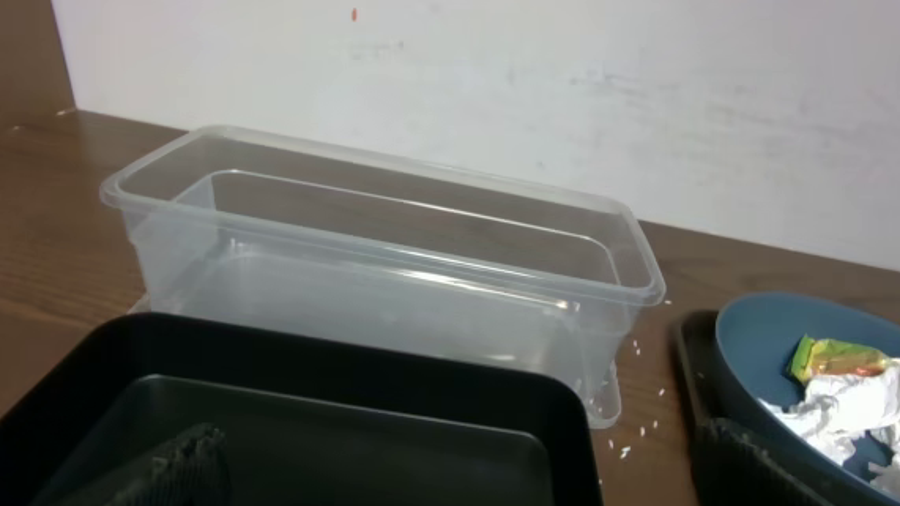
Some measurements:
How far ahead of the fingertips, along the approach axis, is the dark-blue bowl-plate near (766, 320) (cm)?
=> About 27.2 cm
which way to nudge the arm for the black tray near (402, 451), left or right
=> Left
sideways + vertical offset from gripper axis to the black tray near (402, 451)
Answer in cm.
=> Left: 3.0 cm, down: 14.4 cm
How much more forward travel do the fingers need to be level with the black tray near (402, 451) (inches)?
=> About 5.5 in
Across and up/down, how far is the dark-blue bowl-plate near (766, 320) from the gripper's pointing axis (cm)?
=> Right: 24.4 cm, down: 14.1 cm
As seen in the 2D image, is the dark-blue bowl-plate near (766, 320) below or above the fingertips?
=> Above
